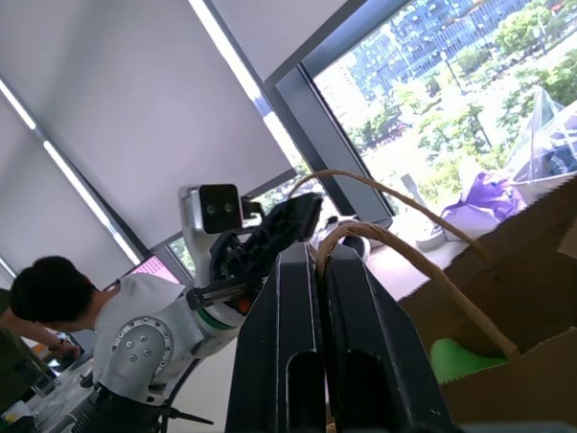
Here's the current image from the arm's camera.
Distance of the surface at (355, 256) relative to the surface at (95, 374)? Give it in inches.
11.4 in
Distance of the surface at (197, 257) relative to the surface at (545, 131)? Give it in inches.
20.5 in
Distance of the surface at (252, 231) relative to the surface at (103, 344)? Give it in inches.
6.1 in
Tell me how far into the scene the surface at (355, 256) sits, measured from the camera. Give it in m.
0.086 m
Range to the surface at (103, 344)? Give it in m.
0.296 m
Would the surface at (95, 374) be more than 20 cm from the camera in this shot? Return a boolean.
true
